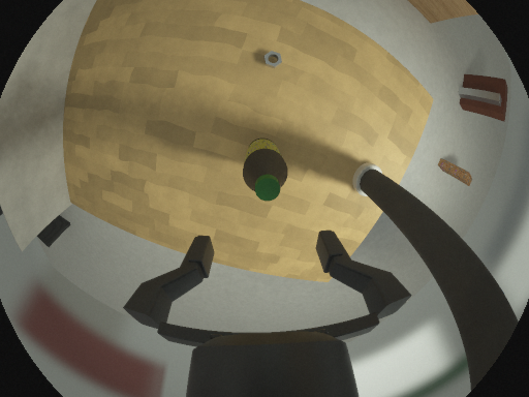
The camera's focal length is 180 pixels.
* **the nut vertical misalignment, end effector frame:** 0.20 m up
* **gripper line to the spot at pixel (x=318, y=121), vertical (wrist cam):** 0.06 m up
* **the bottle fingertip range:** 0.14 m
* **finger-to-spot at pixel (x=298, y=24) gap:** 0.43 m
* **horizontal and vertical gripper correction for the spot at pixel (x=337, y=78):** 0.17 m to the right, then 0.16 m up
* **jaw tips to the nut forward along the gripper's axis:** 0.30 m
* **L/R of the nut w.r.t. gripper:** right
